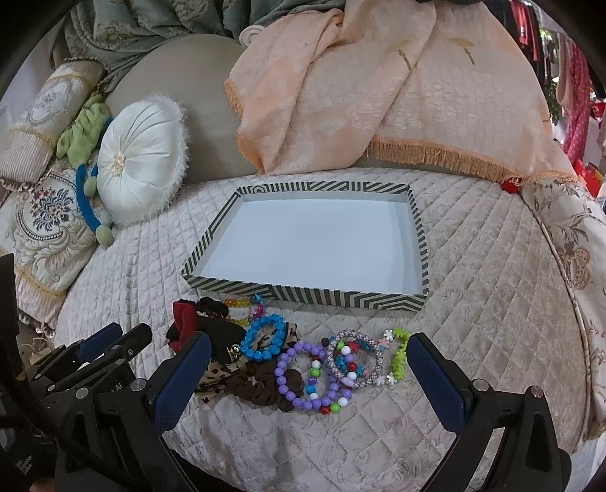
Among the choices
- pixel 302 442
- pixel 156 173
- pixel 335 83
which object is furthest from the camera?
pixel 156 173

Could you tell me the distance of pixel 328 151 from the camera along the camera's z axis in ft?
1.517

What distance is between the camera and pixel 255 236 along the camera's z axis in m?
0.383

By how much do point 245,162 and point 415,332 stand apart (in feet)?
1.860

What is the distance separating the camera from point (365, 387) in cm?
20.4

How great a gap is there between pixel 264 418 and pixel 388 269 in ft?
0.766

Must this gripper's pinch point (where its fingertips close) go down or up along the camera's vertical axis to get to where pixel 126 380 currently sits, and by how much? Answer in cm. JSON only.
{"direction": "down", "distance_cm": 2.7}

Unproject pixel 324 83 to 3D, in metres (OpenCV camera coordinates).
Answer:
(0.042, -0.390, 0.376)

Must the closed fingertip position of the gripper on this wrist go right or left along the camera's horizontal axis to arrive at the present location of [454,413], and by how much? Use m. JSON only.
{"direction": "right", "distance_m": 0.052}

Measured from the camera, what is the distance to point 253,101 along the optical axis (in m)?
0.409

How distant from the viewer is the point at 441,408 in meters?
0.068

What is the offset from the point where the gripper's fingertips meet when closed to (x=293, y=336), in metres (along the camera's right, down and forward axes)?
(-0.013, 0.035, 0.113)

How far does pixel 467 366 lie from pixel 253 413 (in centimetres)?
23.4

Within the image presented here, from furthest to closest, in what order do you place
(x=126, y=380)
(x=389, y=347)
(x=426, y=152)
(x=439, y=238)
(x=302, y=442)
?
(x=426, y=152) → (x=439, y=238) → (x=389, y=347) → (x=302, y=442) → (x=126, y=380)

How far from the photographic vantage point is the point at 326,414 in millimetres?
193

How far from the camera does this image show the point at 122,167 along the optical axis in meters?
0.453

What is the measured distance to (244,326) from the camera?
275 mm

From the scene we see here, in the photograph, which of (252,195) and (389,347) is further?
(252,195)

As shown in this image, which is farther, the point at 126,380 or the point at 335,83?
the point at 335,83

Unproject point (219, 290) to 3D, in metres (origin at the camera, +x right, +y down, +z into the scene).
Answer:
(-0.120, 0.030, 0.311)

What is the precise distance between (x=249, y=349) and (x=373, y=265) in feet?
0.618

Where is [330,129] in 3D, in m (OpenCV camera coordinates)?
(0.054, -0.294, 0.428)

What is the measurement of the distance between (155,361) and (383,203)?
44.2 centimetres

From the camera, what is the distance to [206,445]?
19.0 centimetres

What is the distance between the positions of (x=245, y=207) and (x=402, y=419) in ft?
1.430

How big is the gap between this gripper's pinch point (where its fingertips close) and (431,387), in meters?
0.074

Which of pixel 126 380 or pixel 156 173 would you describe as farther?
pixel 156 173
